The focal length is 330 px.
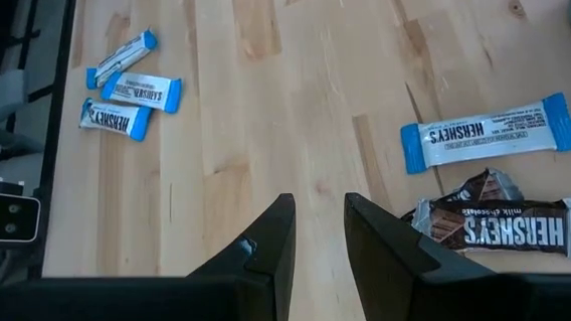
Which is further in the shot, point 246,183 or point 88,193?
point 88,193

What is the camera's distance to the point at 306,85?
0.264 m

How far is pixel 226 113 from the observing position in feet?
0.942

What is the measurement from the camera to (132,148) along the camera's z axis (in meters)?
0.319

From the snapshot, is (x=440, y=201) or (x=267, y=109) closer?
(x=440, y=201)

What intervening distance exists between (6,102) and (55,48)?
158.9 cm

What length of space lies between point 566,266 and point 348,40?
0.204 m

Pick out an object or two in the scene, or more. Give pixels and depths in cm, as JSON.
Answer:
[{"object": "blue-white bar", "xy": [491, 132], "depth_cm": 19.1}]

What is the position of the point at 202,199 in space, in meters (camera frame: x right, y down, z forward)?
(-0.068, 0.032, 0.271)

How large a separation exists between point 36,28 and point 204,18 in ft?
8.068

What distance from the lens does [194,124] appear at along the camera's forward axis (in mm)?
298

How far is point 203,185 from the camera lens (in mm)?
275

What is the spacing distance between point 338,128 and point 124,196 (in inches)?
8.12

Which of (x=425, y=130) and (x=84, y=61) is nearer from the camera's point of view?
(x=425, y=130)

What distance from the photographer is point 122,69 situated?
351 millimetres

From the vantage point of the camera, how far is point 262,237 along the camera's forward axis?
7.5 cm

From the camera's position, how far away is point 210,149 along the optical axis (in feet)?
0.928

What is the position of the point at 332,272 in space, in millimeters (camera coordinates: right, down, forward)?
(31, 73, 216)
